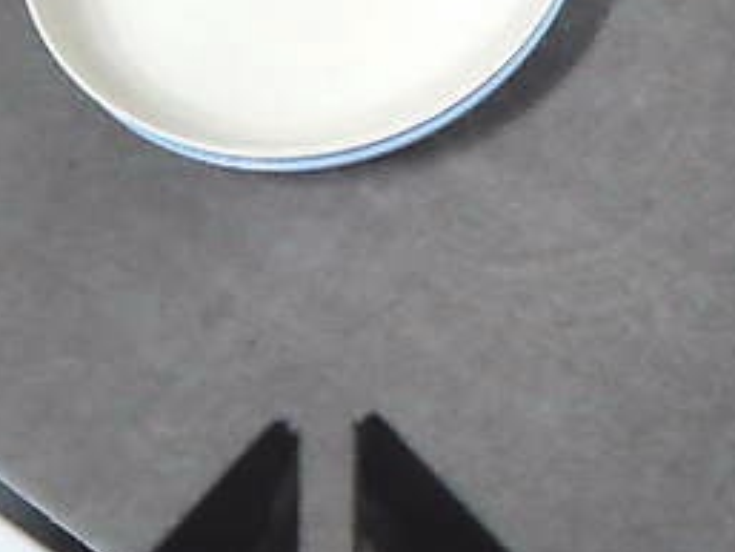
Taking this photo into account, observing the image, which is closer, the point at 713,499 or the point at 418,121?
the point at 713,499

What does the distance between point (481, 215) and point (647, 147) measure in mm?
58

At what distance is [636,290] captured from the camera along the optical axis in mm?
409

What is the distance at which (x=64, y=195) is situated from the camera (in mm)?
459

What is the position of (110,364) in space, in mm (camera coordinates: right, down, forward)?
(-86, 30, 434)

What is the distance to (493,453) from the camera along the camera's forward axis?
1.315 ft

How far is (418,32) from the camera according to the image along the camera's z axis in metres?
0.44

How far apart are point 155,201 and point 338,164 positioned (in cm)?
6.9

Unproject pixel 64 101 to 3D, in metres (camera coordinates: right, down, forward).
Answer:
(-0.113, -0.065, 0.472)

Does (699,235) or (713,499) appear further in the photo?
(699,235)

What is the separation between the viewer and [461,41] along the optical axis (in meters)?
0.44

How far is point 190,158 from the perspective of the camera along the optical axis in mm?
454

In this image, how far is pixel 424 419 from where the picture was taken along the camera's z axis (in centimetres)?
40.8

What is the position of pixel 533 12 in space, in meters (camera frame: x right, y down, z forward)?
(0.056, -0.089, 0.431)

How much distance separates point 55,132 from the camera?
1.537 feet

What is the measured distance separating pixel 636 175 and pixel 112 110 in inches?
6.97

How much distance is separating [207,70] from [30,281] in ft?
0.32

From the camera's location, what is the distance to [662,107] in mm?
426

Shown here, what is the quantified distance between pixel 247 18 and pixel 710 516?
22.7 cm

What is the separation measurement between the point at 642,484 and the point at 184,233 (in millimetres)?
171
